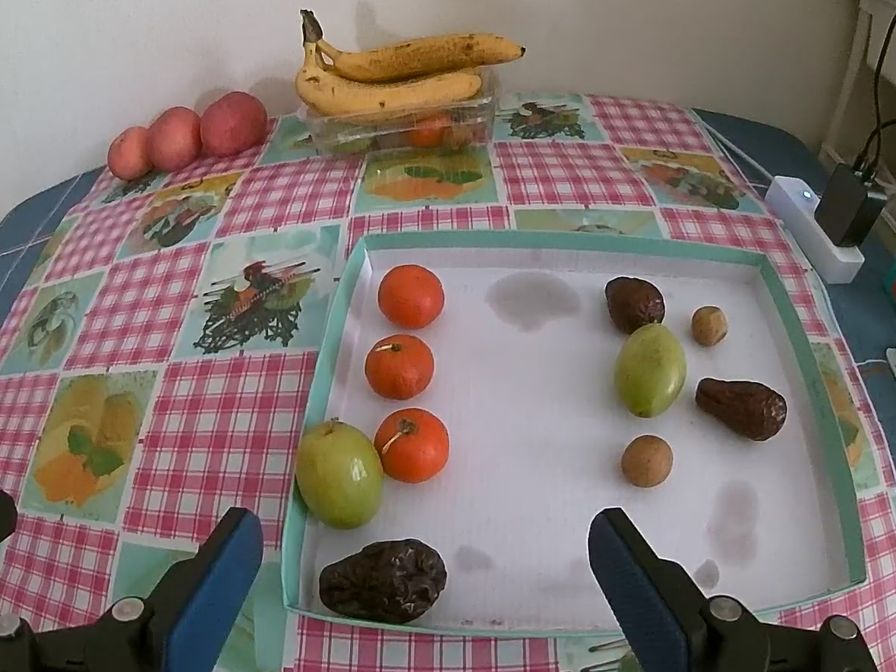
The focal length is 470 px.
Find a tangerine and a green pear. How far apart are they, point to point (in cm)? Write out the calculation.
Tangerine: pixel (409, 440), depth ≈ 20.9 cm
Green pear: pixel (338, 471), depth ≈ 19.2 cm
Difference across the image ≈ 3.2 cm
Depth difference = 20.9 − 19.2 = 1.7 cm
Total distance = √(difference across the image² + depth difference²) = √(3.2² + 1.7²) = 3.6 cm
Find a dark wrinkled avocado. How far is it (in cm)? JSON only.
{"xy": [751, 409], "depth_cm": 19.9}
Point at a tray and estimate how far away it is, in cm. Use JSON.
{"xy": [531, 412], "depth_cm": 24.3}
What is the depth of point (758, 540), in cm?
18.8
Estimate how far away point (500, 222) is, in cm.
32.1
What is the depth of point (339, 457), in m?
0.193
